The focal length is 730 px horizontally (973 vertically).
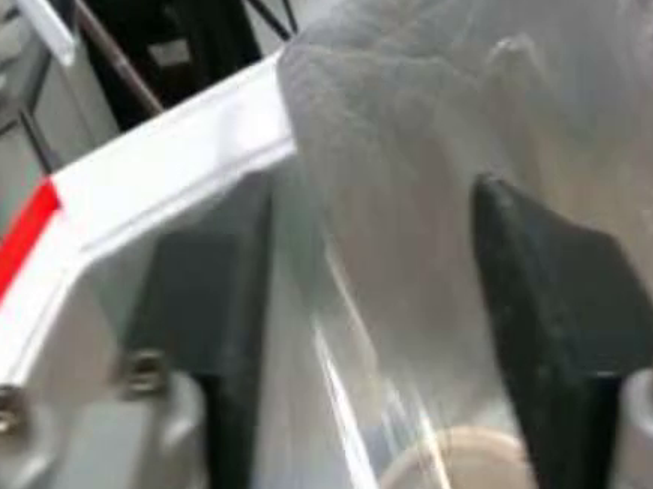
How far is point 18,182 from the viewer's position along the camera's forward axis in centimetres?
160.3

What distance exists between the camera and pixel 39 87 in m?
1.760

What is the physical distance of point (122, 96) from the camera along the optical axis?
2468mm

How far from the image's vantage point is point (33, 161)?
5.305 ft

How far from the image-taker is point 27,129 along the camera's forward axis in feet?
5.278

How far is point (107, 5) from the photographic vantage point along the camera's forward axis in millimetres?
2373
